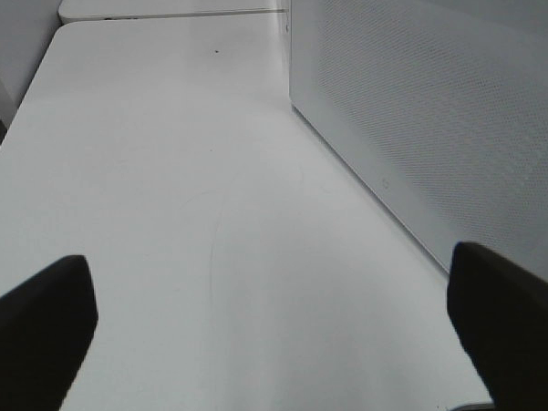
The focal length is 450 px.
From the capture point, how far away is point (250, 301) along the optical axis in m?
0.387

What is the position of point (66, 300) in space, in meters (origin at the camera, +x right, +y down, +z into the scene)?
(-0.048, 0.022, 0.107)

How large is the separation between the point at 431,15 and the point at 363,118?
13.1 centimetres

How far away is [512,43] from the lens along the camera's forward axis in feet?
0.798

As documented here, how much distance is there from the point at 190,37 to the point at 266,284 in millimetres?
428

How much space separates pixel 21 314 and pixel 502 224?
29.6cm

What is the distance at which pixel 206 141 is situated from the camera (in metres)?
0.515

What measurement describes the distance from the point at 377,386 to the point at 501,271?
269 mm

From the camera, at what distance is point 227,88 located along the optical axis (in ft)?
1.890

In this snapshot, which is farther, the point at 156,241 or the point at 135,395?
the point at 156,241

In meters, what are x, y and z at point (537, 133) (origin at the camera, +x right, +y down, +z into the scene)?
(0.148, -0.041, 0.253)

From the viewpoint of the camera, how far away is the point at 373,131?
0.405m

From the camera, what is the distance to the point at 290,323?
373mm

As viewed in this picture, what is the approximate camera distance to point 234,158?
49.6 centimetres

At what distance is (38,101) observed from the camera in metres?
0.573

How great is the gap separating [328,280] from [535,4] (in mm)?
255

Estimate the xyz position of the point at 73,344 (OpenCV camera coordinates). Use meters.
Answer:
(-0.048, 0.033, 0.111)

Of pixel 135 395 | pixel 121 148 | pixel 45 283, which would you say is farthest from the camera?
pixel 121 148

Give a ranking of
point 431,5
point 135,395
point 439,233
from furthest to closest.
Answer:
point 439,233 → point 135,395 → point 431,5

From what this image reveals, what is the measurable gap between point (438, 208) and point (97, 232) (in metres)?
0.312

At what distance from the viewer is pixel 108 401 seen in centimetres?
34.1

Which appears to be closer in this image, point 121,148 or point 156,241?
point 156,241

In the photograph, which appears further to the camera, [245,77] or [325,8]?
[245,77]
